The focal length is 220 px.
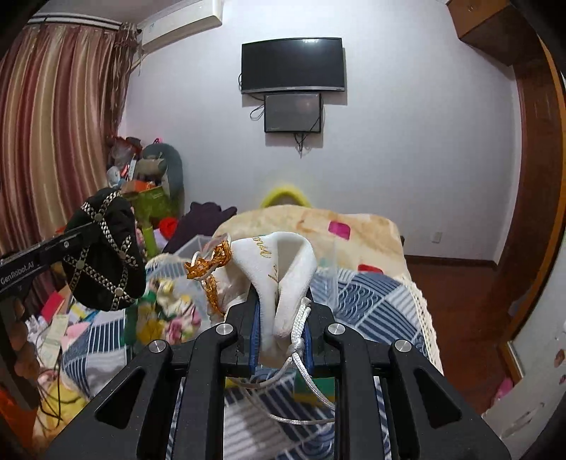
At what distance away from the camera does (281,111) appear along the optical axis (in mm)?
1316

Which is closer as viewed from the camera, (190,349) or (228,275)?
(190,349)

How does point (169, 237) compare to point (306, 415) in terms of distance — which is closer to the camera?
point (306, 415)

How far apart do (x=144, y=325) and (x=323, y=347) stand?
215 millimetres

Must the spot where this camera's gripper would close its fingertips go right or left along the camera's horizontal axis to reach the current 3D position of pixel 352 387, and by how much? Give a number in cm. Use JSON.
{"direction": "right", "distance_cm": 2.1}

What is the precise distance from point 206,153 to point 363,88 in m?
1.306

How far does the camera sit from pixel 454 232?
1415mm

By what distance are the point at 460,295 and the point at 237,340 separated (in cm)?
186.1

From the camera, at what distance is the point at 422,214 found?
1.439 meters

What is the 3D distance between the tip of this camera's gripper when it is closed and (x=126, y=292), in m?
0.154

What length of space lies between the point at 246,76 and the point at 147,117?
3.394 feet

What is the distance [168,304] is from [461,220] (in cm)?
204.8

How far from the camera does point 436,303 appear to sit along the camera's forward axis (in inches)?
46.46

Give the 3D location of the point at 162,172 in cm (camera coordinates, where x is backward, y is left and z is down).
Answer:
(-156.8, 93.3, -51.6)

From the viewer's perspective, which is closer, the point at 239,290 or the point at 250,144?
the point at 239,290

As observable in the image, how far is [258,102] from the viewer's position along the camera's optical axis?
138.3 cm

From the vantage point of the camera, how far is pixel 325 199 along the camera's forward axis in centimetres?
157.8

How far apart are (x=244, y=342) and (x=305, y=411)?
16.7 cm

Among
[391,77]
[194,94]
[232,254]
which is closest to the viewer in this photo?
[232,254]

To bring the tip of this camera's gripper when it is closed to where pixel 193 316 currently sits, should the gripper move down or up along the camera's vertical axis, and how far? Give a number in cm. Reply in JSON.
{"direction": "down", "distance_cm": 6.0}

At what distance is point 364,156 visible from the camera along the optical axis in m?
1.384

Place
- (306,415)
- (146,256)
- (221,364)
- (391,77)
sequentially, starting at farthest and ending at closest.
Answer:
(391,77) > (146,256) > (306,415) > (221,364)

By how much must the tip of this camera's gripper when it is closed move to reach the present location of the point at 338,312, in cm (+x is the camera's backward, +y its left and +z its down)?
(-16.4, -8.7, 7.4)

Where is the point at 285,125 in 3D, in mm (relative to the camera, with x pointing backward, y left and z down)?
(-1352, -62, -742)

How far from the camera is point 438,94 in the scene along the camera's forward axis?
3.360 ft

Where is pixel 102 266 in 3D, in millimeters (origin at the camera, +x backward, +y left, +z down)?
(-154, 162, 29)

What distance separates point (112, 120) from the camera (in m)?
1.414
